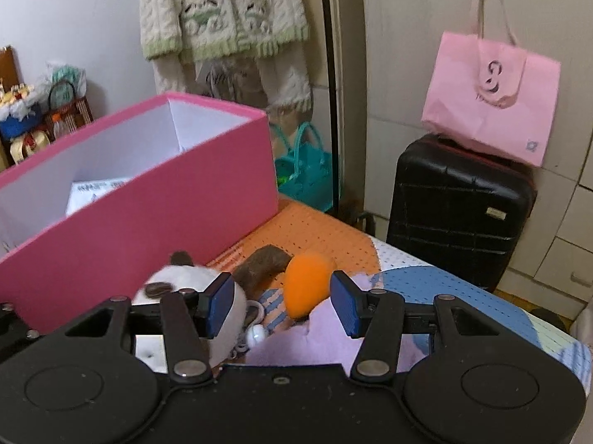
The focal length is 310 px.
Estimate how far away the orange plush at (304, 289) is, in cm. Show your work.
Physical span ≈ 5.0 cm
Opposite edges: (298, 318), (314, 252)
Apparent span = √((314 − 298)² + (318 − 252)²) = 68 px
Distance from the camera = focal length × physical span / apparent span = 310 × 5.0 / 68 = 22.8 cm
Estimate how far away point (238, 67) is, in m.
1.312
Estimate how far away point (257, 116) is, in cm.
26.6
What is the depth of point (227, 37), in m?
0.837
